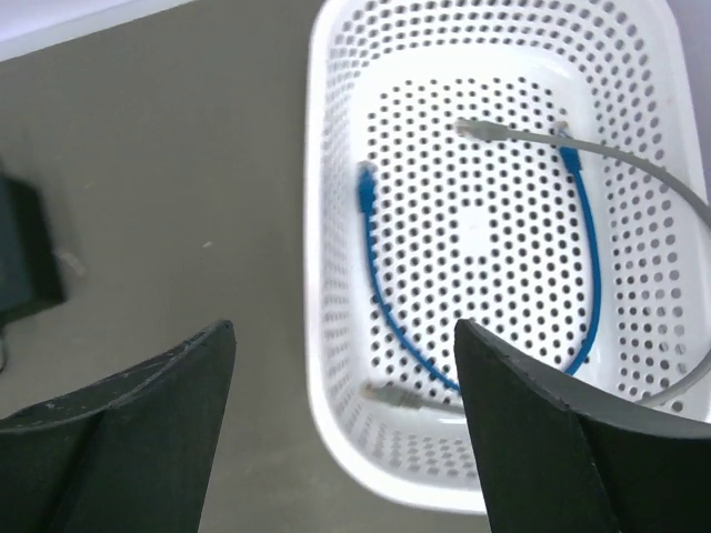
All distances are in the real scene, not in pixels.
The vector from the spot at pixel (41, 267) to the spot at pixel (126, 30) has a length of 226 millimeters.
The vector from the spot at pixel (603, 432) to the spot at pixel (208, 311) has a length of 325 millimeters.
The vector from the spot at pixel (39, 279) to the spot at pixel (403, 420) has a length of 296 millimeters.
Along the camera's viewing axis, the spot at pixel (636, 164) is 299 millimeters out.
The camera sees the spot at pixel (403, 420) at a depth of 318 millimeters.
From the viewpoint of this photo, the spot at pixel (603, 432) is 63 millimeters away.
